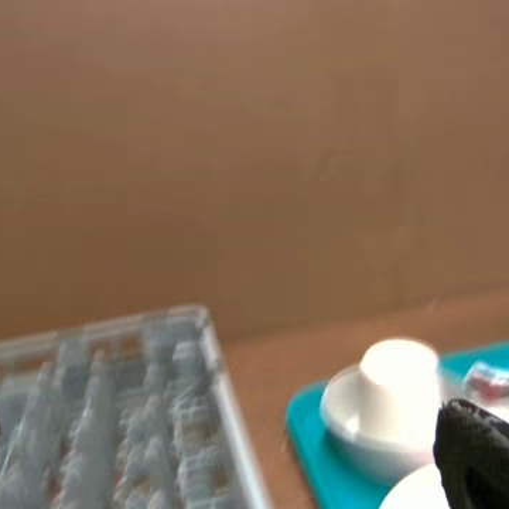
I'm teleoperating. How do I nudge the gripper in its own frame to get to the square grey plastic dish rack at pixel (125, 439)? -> left by 3.7 in, down by 11.5 in and forward by 10.2 in
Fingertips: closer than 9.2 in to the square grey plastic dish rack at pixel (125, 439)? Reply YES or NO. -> NO
